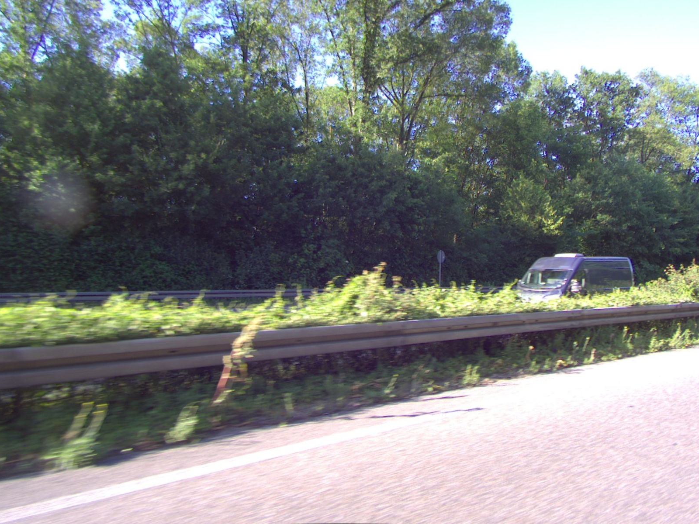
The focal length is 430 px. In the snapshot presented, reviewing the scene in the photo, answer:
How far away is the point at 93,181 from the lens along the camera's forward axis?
18784 millimetres

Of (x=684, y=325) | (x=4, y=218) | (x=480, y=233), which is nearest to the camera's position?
(x=684, y=325)

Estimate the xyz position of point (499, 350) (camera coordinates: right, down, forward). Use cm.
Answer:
(234, 133, 674)

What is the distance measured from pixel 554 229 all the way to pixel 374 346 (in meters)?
32.0

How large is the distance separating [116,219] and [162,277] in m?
3.05

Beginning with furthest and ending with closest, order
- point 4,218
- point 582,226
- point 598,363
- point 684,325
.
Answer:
point 582,226
point 4,218
point 684,325
point 598,363

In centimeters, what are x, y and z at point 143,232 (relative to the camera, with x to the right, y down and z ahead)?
(-933, -130, 1941)

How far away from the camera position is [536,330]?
301 inches

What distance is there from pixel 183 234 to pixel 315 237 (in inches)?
283

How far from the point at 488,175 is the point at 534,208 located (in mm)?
20370

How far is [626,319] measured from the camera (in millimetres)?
9162

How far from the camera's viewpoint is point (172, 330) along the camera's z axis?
404cm

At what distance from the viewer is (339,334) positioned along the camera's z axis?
16.7 ft

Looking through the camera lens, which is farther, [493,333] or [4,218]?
[4,218]

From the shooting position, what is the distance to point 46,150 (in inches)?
666

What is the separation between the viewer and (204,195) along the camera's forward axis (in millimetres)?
19637

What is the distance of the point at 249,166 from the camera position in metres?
23.6

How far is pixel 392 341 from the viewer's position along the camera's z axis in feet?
18.1

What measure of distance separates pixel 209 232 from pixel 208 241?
3.39 feet

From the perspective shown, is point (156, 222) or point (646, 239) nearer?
point (156, 222)

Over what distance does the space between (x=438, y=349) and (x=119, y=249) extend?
55.3 ft

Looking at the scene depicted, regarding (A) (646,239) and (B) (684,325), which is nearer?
(B) (684,325)

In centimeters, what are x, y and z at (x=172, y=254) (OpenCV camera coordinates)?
(-833, -33, 2012)
